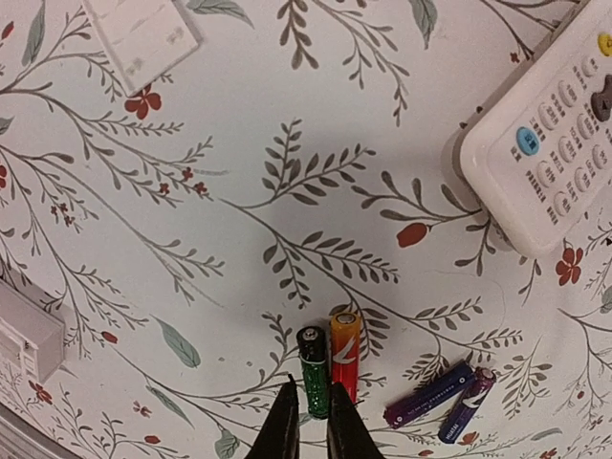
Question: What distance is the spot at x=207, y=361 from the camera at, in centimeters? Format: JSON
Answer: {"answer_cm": 12.1}

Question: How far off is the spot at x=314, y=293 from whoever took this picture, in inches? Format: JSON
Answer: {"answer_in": 4.4}

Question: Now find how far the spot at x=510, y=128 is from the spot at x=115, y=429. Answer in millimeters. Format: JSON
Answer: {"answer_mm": 226}

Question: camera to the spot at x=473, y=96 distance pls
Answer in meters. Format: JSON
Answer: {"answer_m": 0.093}

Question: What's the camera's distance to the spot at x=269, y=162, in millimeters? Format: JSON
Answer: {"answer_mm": 100}

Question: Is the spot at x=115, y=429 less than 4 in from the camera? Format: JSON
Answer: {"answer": false}

